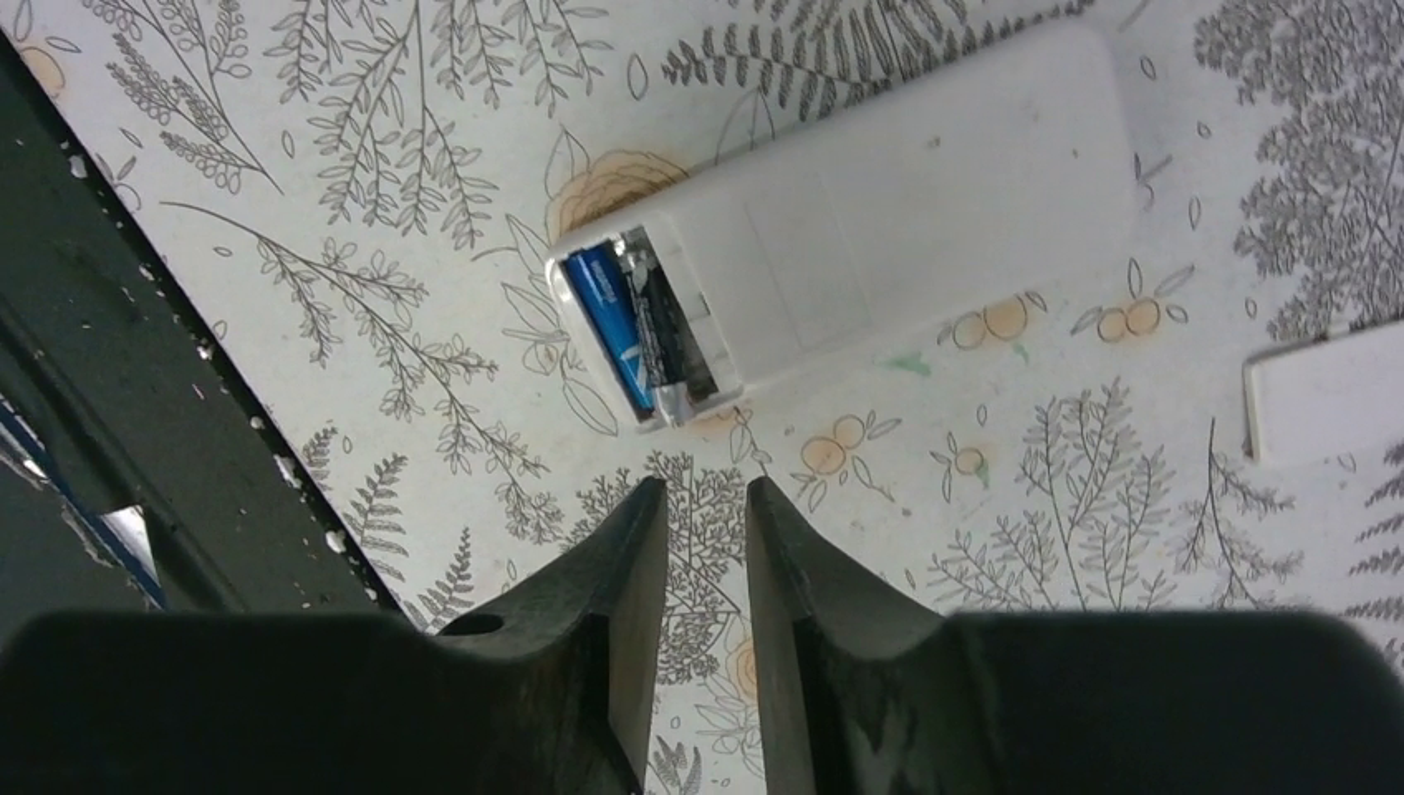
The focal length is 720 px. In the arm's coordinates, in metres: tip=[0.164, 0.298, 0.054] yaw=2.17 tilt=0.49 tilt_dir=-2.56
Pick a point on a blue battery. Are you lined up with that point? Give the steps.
Blue battery: at (591, 269)
Spot straight below the gripper: (705, 427)
Gap right in the image ~ -0.026 m
Gap up in the image ~ 0.040 m
Image right, in the arm's axes = (cos(yaw), sin(yaw)) = (cos(2.17), sin(2.17)) = (-0.564, 0.826)
Image up, in the arm's axes = (-sin(yaw), cos(yaw)) = (-0.826, -0.564)
Move = gap right * image right + gap up * image up = -0.026 * (-0.564, 0.826) + 0.040 * (-0.826, -0.564) = (-0.018, -0.044) m
New position = tip + move = (0.164, 0.298) + (-0.018, -0.044) = (0.146, 0.254) m
Length of the move = sqrt((-0.018)**2 + (-0.044)**2) = 0.048 m
Lined up (within 0.02 m)? 0.048 >= 0.02, so no
